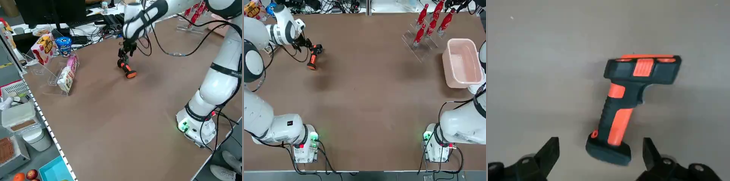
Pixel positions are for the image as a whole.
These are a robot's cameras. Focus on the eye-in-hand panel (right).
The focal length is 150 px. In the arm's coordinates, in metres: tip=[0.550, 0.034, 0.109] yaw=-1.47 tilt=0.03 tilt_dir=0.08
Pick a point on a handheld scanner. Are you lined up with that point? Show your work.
Handheld scanner: pixel (623, 109)
Where the gripper would land: (604, 121)
Error right in the picture ≈ 0.029 m
Error up in the picture ≈ 0.019 m
Picture right, in the arm's axes = (cos(yaw), sin(yaw)) = (cos(-1.47), sin(-1.47)) = (0.101, -0.995)
Picture up, in the arm's axes = (-sin(yaw), cos(yaw)) = (0.995, 0.101)
Move = error right × picture right + error up × picture up = 0.029 × (0.101, -0.995) + 0.019 × (0.995, 0.101) = (0.022, -0.027) m
Goal = tip + move = (0.550, 0.034) + (0.022, -0.027) = (0.572, 0.007) m
Length of the move = √(0.022² + (-0.027)²) = 0.035 m
Lined up (within 0.02 m)? 0.035 ≥ 0.02, so no
